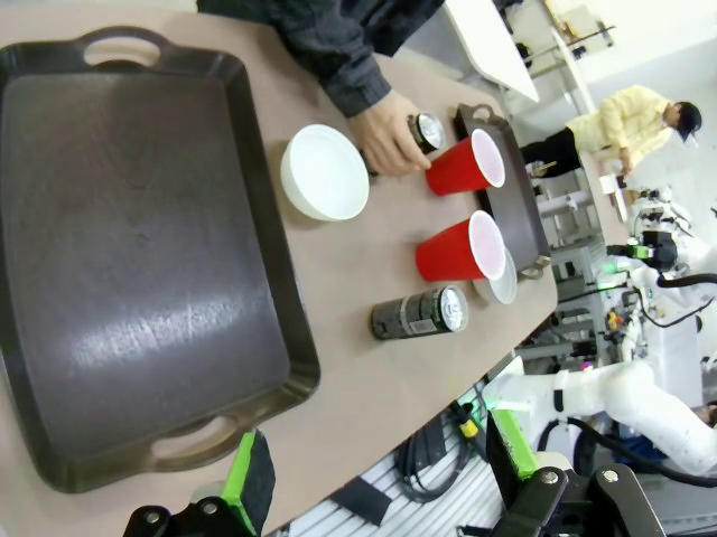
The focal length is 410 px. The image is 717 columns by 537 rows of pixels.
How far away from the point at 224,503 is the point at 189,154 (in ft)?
1.160

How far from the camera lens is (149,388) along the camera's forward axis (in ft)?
0.991

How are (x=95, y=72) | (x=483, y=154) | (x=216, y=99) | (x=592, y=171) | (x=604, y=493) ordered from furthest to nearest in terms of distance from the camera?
(x=592, y=171) > (x=483, y=154) > (x=216, y=99) > (x=95, y=72) > (x=604, y=493)

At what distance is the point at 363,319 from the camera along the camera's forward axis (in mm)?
499

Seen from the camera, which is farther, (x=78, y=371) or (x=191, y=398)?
(x=191, y=398)

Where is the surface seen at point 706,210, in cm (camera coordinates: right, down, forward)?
(352.3, -64.8, 298.2)

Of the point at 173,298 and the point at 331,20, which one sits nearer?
the point at 173,298

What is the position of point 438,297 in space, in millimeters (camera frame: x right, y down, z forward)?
(87, 24, 430)

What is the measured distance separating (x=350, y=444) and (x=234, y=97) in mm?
417

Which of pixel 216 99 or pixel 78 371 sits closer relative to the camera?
pixel 78 371

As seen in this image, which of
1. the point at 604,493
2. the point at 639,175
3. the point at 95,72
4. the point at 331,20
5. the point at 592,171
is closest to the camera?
the point at 604,493

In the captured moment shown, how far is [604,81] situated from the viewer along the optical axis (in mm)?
3120

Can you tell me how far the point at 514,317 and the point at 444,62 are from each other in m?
2.539

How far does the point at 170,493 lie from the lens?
0.292 metres

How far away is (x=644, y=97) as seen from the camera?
5.881 ft

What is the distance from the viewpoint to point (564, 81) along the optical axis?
3.335m

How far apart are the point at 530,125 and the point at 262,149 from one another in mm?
3933

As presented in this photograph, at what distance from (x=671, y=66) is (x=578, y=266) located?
2.532m

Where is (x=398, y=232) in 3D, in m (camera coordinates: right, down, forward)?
(0.058, -0.062, 0.582)

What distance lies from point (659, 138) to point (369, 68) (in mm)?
2327

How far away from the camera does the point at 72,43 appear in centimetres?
26.7

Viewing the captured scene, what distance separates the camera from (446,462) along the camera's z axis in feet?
2.576

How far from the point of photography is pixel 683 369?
180.4 cm
